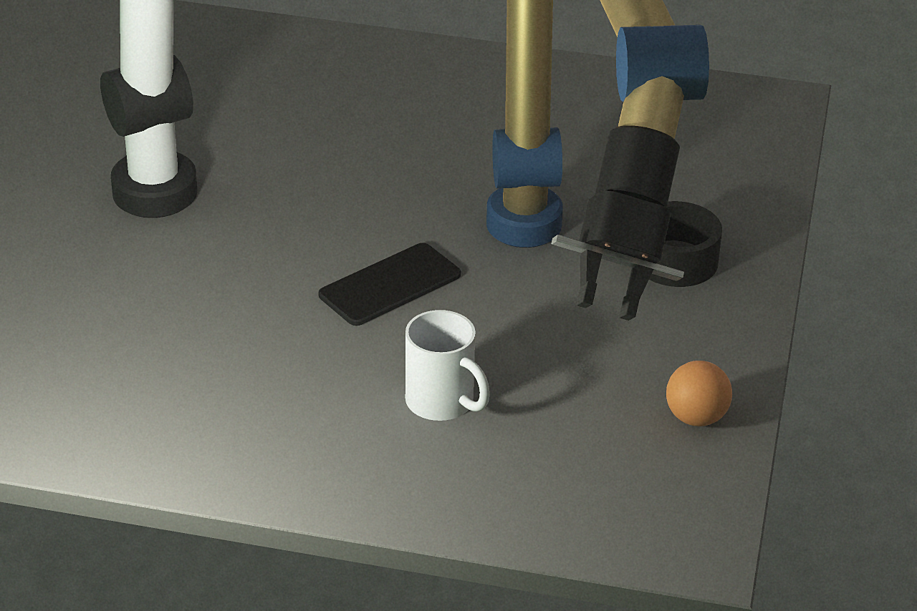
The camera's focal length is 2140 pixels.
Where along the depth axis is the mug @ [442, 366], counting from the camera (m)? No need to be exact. Around 2.1 m.
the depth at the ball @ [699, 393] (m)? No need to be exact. Around 2.1 m.
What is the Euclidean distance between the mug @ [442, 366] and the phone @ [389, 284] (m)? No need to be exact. Around 0.2 m.
